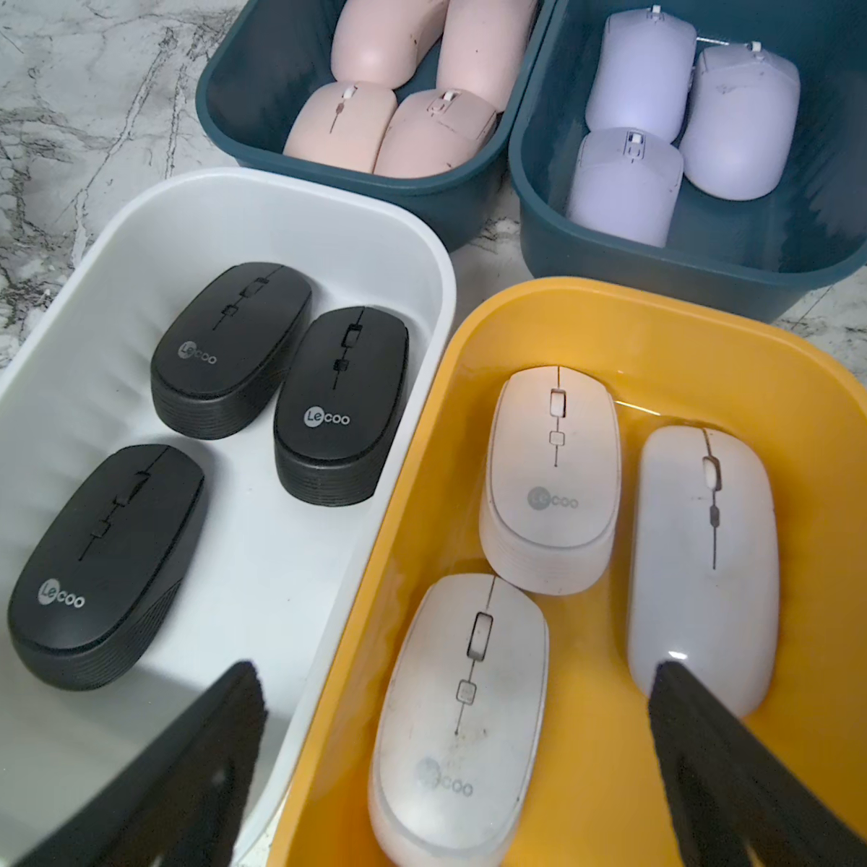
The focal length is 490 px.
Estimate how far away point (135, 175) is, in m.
0.330
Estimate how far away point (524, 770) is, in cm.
16.9
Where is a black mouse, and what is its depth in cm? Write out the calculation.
Position in the image: (95, 591)
Opposite edges: (49, 526), (171, 603)
Size in the image = √((171 - 49)² + (603 - 526)²) = 144 px
True size ≈ 5.9 cm
Depth = focal length × true size / size in the image = 490 × 5.9 / 144 = 20.1 cm
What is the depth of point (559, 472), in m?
0.203
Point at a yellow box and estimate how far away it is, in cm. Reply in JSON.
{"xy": [687, 363], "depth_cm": 21.0}
